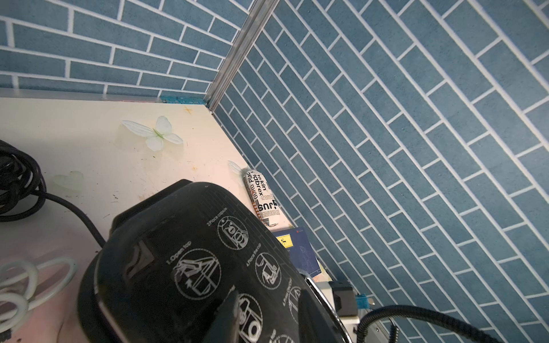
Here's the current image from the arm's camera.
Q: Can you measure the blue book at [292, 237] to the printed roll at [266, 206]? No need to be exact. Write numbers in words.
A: twelve centimetres
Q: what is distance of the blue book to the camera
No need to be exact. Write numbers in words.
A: fifty-three centimetres
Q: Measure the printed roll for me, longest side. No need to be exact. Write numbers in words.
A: fifteen centimetres
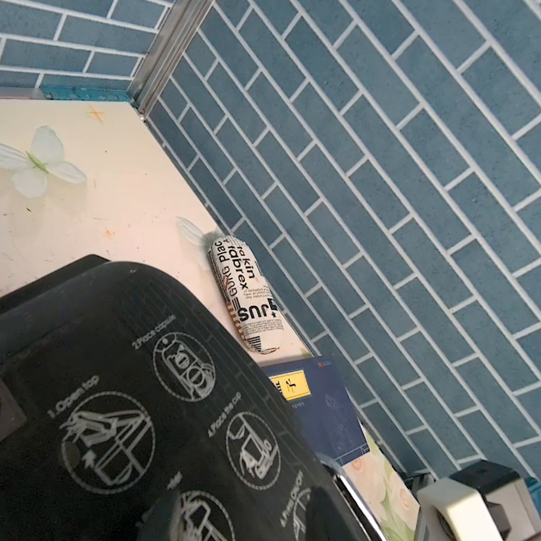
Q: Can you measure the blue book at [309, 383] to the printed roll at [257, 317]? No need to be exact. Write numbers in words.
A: twelve centimetres
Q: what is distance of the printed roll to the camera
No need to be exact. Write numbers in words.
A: forty-nine centimetres
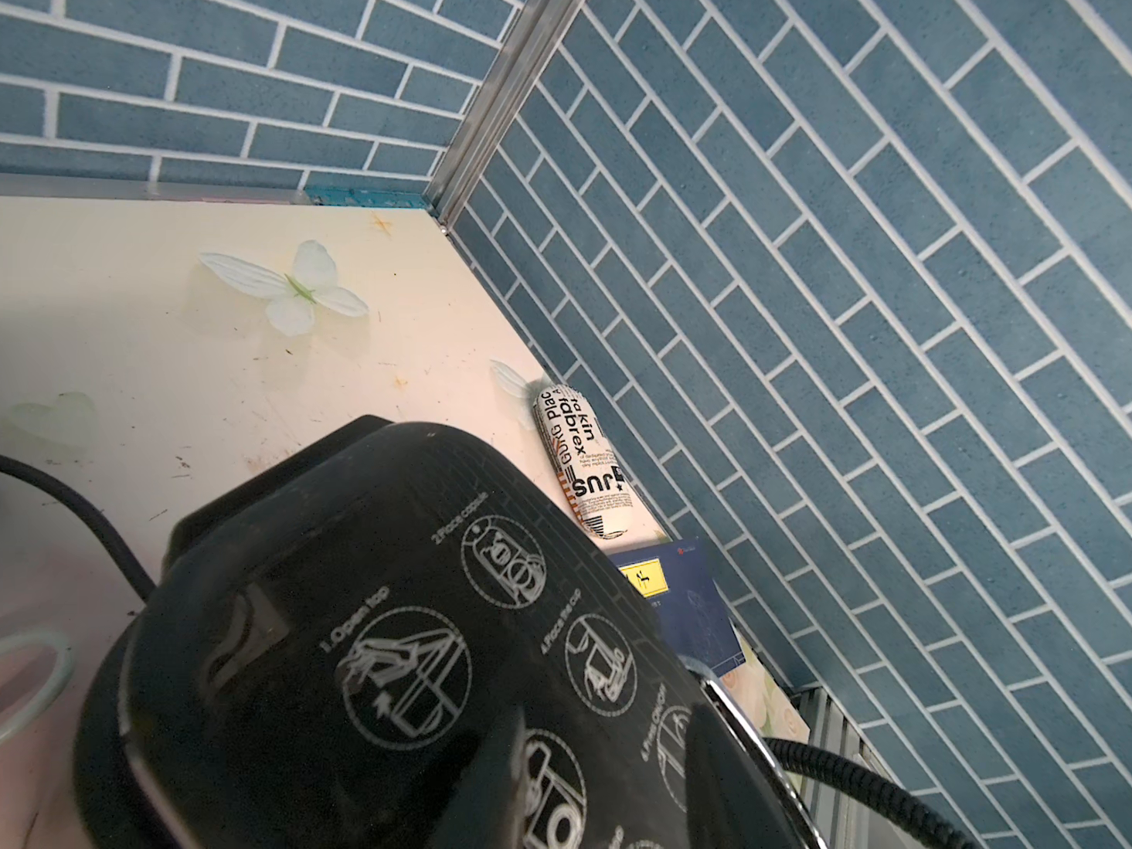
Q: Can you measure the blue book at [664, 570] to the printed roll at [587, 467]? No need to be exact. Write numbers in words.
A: thirteen centimetres
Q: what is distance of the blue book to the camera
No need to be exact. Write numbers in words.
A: fifty-three centimetres
